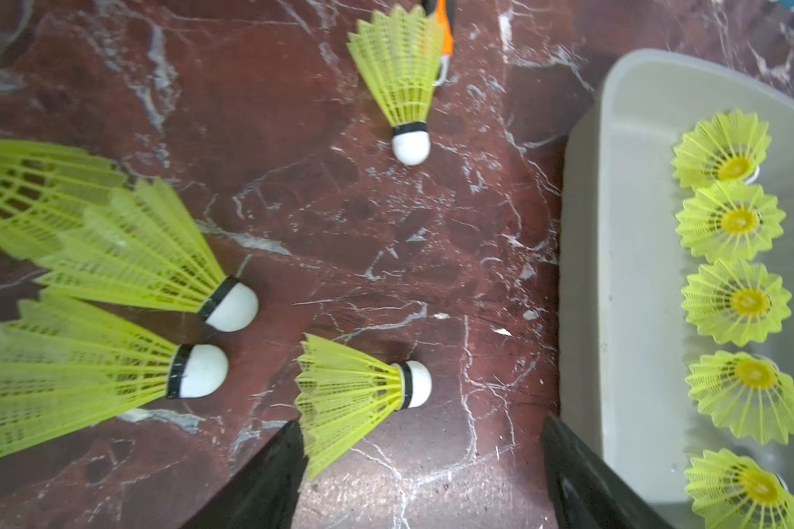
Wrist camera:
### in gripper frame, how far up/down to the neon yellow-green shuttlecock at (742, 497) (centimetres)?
It's 17 centimetres down in the gripper's frame.

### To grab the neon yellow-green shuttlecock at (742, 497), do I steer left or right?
Right, no doubt.

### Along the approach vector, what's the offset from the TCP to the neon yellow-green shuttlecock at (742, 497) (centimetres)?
7 centimetres from the fingertips.

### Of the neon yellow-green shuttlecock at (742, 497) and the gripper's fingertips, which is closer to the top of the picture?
The gripper's fingertips are closer to the top edge than the neon yellow-green shuttlecock at (742, 497).

